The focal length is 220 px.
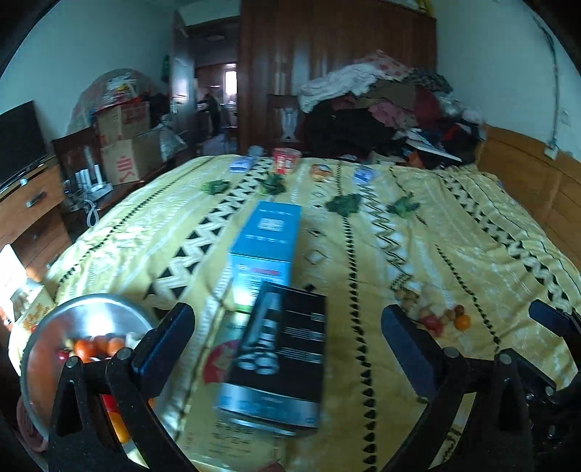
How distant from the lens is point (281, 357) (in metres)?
0.209

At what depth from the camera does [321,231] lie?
2.038ft

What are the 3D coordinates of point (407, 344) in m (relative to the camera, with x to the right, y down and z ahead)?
(0.047, 0.041, 0.073)

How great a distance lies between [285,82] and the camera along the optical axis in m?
1.649

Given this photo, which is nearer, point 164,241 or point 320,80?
point 164,241

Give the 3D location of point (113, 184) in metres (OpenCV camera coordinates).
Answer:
(-1.352, -0.442, 1.274)

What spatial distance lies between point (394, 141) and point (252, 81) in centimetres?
137.0

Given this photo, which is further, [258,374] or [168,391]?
[168,391]

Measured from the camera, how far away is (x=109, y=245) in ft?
1.628

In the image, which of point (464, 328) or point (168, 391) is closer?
point (168, 391)

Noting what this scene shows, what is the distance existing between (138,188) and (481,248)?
1977 millimetres

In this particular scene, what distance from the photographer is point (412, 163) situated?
1313mm

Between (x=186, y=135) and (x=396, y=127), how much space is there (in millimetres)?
2189

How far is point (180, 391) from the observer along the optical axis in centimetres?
23.2

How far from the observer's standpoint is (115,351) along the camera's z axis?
241 mm

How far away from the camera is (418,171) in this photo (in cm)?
118.2

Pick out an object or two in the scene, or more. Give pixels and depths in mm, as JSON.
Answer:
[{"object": "blue box", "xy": [268, 240], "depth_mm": 322}, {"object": "black box", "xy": [279, 356], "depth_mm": 209}]

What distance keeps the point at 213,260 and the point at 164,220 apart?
28.0 centimetres
